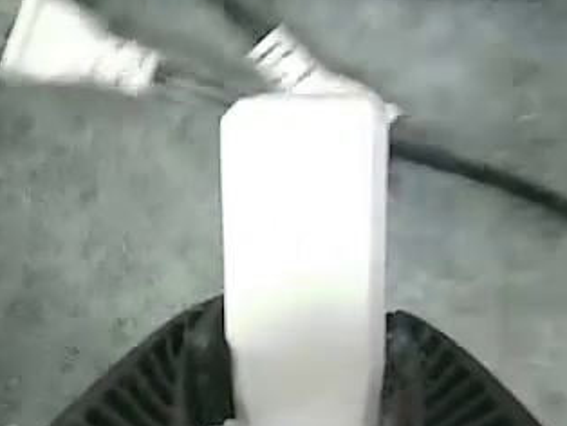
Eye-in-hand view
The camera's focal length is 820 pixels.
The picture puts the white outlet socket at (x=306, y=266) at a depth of 0.12 metres.
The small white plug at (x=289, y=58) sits 0.22 metres from the camera.
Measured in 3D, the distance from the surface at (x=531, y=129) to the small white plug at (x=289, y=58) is 0.07 metres.
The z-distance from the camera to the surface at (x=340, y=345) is 0.12 metres.
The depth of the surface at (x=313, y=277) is 0.12 metres.
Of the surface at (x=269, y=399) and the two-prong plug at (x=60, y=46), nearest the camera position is the surface at (x=269, y=399).
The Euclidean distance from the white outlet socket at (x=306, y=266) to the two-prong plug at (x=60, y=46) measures 0.13 metres.
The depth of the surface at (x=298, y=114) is 0.12 metres.
